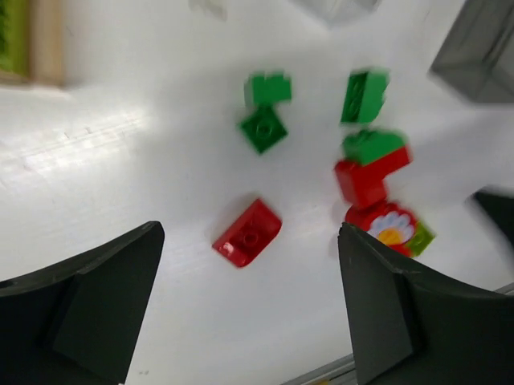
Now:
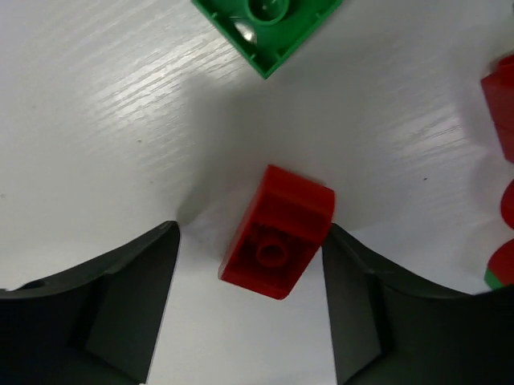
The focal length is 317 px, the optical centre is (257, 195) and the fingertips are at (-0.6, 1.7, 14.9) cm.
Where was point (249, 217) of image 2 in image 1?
[244, 221]
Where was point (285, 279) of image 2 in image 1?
[252, 253]
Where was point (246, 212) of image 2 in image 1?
[240, 218]
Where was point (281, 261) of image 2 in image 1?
[253, 244]
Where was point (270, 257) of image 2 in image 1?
[248, 241]
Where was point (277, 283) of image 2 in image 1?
[247, 254]
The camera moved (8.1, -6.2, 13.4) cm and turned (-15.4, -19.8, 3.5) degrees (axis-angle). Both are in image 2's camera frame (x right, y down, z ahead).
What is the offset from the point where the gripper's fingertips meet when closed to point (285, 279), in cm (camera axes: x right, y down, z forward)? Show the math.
Match in image 1: (252, 253)
Lens distortion: small
Corrected for the turn = (252, 253) rotated by (15.4, 19.8, -3.5) degrees = (367, 164)
Parallax in y = 164 - 279 = -115 px
Pixels from centre = 164 - 195 = -31 px
Depth = (focal length * move down - pixels from centre * move ahead) / parallax = (317 * (-6.2) - (-31) * 13.4) / (-115) = (-1965.4 - (-415.4)) / (-115) = -1550 / (-115) = 13.5 cm
Right of the camera = (x - centre x) * depth / focal length = (285 - 257) * 13.5 / 317 = 1.2 cm
Down from the camera = (y - centre y) * depth / focal length = (279 - 195) * 13.5 / 317 = 3.6 cm
From the fingertips = (right, down, depth) - fingertips = (1.2, 3.6, 13.5) - (-0.6, 1.7, 14.9) = (1.8, 1.9, -1.4) cm
If I closed now, would that point be between the fingertips? yes
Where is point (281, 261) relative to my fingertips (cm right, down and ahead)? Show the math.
Match in image 1: (253, 244)
Lens distortion: small
Corrected for the turn = (253, 244) rotated by (15.4, 19.8, -3.5) degrees = (368, 154)
Parallax in y = 154 - 261 = -107 px
Pixels from centre = 154 - 195 = -41 px
Depth = (focal length * move down - pixels from centre * move ahead) / parallax = (317 * (-6.2) - (-41) * 13.4) / (-107) = (-1965.4 - (-549.4)) / (-107) = -1416 / (-107) = 13.2 cm
Right of the camera = (x - centre x) * depth / focal length = (281 - 257) * 13.2 / 317 = 1.0 cm
Down from the camera = (y - centre y) * depth / focal length = (261 - 195) * 13.2 / 317 = 2.7 cm
From the fingertips = (right, down, depth) - fingertips = (1.0, 2.7, 13.2) - (-0.6, 1.7, 14.9) = (1.6, 1.0, -1.7) cm
If I closed now, would that point be between the fingertips? yes
